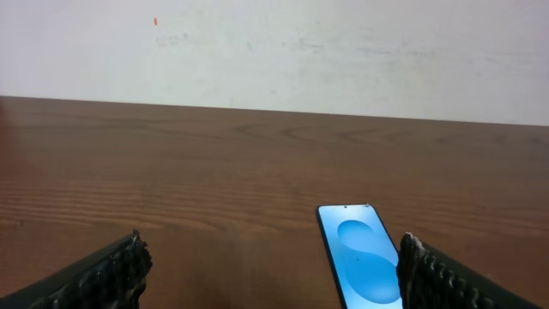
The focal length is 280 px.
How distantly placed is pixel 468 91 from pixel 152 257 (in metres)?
0.694

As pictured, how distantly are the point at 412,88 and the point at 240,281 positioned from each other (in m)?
0.548

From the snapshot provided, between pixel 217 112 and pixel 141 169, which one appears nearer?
pixel 141 169

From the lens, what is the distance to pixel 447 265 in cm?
7.6

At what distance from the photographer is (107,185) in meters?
0.369

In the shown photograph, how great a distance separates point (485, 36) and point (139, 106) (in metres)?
0.730

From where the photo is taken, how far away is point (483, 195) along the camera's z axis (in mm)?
407

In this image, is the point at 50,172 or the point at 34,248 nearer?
the point at 34,248

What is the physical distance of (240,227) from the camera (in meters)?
0.324

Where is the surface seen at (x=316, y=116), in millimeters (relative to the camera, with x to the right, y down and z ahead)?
(88, -84, 610)

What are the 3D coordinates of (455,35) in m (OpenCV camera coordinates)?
(0.358, -0.239, 0.553)

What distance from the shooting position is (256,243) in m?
0.307

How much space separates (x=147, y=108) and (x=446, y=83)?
0.649 meters

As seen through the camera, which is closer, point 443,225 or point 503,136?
point 443,225

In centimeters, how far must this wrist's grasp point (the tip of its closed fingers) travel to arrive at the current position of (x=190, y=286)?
20.4

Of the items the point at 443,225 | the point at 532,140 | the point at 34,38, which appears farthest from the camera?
the point at 532,140

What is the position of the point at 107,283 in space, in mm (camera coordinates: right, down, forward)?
(-48, 37, 79)

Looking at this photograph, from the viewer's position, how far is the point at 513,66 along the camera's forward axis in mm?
591

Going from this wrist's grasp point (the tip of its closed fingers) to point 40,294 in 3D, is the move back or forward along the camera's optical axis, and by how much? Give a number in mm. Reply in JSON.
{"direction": "back", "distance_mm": 37}

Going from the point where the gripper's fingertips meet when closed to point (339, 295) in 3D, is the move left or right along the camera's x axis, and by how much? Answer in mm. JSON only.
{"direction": "right", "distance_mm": 60}

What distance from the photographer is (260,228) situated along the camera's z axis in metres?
0.324

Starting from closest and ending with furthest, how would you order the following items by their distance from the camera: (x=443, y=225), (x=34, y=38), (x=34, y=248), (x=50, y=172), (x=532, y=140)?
(x=34, y=248) → (x=443, y=225) → (x=50, y=172) → (x=34, y=38) → (x=532, y=140)

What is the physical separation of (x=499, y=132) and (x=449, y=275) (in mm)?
694

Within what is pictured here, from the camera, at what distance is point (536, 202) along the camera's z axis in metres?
0.401

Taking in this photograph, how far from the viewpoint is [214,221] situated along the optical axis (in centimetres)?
33.0

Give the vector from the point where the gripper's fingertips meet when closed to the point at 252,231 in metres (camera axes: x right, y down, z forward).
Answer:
(-0.027, 0.054, 0.226)

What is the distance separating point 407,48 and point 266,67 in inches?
11.40
